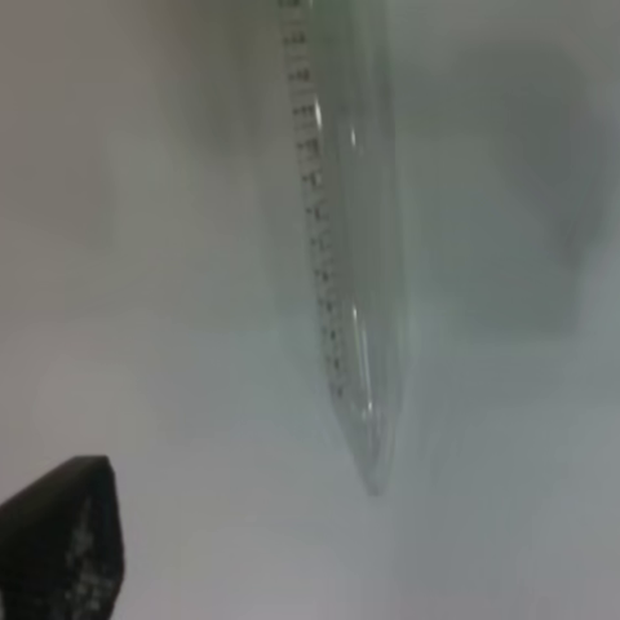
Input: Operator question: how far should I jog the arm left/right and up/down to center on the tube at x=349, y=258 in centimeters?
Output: 1.4 centimeters left; 2.2 centimeters up
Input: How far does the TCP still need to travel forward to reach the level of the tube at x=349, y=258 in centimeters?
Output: 5.9 centimeters
